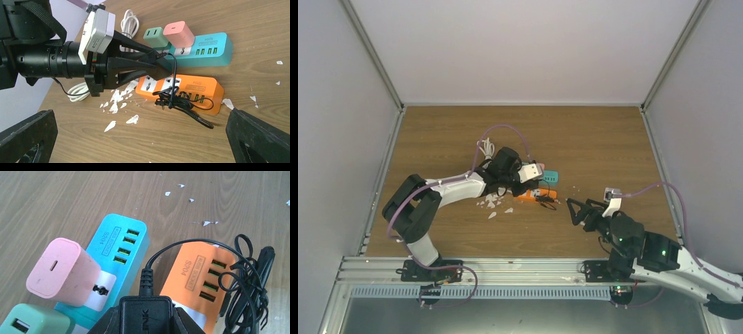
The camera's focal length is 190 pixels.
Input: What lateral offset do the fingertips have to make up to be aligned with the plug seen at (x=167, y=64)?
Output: 1.7 inches to the right.
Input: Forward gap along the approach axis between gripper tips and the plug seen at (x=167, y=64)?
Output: 8.0 inches.
